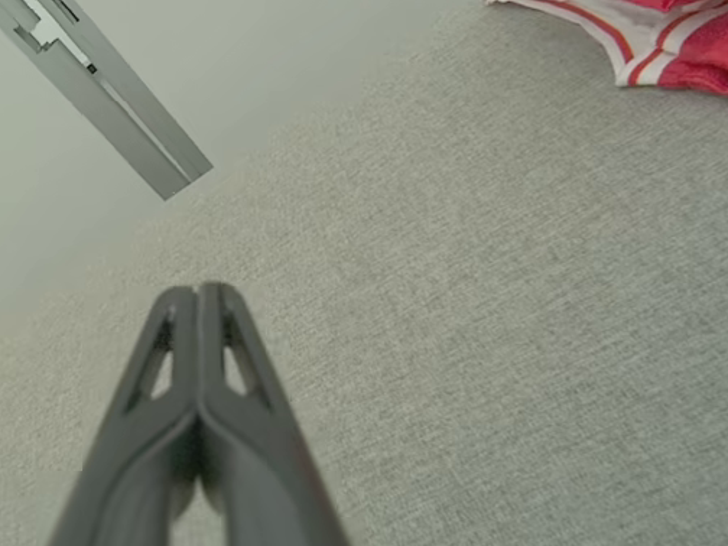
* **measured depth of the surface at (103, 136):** 0.774 m
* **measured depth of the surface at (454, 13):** 0.455 m
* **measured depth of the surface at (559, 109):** 0.323 m
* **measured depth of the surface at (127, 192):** 0.820 m
